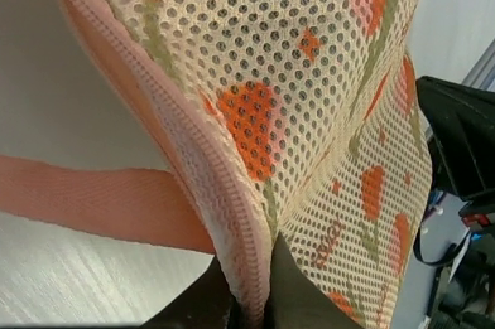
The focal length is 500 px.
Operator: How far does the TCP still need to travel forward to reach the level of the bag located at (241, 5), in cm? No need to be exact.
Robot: 2 cm or so.
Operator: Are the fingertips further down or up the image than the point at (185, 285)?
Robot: The fingertips are further up in the image.
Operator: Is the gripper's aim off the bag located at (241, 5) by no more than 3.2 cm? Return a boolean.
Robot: false
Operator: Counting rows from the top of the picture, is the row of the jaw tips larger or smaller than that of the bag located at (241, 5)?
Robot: The row number is larger for the jaw tips.
